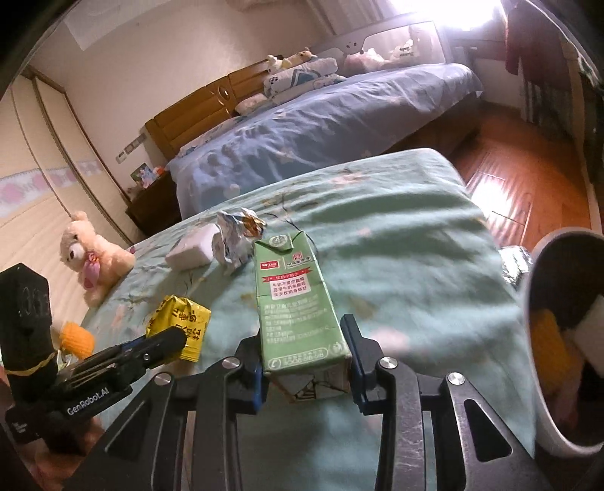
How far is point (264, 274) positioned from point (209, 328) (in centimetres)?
11.5

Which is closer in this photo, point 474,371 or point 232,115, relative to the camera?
point 474,371

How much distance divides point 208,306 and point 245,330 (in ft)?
0.210

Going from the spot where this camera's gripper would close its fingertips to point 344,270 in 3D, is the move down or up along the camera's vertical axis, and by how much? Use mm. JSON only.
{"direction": "up", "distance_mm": 28}

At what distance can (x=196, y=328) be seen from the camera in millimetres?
166

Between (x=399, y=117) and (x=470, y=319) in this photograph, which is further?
(x=399, y=117)

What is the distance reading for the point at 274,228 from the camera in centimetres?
25.8

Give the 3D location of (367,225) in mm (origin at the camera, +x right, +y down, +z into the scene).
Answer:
(52, -29, 194)

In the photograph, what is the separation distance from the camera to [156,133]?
65.92 inches

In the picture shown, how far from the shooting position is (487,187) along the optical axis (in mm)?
785

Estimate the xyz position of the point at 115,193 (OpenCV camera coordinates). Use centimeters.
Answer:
(-176.8, -61.2, 154.8)

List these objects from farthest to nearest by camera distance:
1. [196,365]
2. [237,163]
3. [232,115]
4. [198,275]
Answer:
[232,115]
[237,163]
[198,275]
[196,365]

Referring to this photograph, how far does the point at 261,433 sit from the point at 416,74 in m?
1.174

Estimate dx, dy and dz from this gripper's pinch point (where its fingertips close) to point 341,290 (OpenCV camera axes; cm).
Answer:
(2.4, -1.4, 3.3)

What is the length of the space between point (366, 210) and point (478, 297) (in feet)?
0.421

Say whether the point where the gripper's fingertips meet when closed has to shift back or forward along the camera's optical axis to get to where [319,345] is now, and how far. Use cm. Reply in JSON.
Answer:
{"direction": "back", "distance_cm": 4.9}

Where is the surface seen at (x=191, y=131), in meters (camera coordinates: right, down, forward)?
(-1.135, -1.263, 1.847)

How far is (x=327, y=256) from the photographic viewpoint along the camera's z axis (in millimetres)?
193

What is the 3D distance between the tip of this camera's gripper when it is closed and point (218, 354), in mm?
89

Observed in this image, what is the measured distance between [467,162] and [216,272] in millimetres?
1300

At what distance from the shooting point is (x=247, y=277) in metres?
0.219

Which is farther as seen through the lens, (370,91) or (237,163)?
(370,91)

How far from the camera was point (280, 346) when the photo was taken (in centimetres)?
8.2

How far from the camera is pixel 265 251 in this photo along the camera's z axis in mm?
127

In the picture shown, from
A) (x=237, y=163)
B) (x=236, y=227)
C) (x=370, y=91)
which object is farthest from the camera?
(x=370, y=91)

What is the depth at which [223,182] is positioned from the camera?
45.8 cm

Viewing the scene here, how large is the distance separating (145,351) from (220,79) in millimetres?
2684
